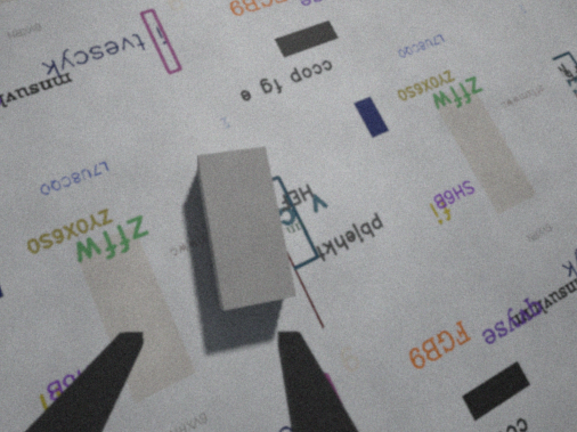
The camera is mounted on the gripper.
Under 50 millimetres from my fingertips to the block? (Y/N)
N
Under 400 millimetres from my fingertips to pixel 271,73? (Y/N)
Y
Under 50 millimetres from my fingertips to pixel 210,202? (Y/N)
N
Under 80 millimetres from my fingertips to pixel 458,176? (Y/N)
N
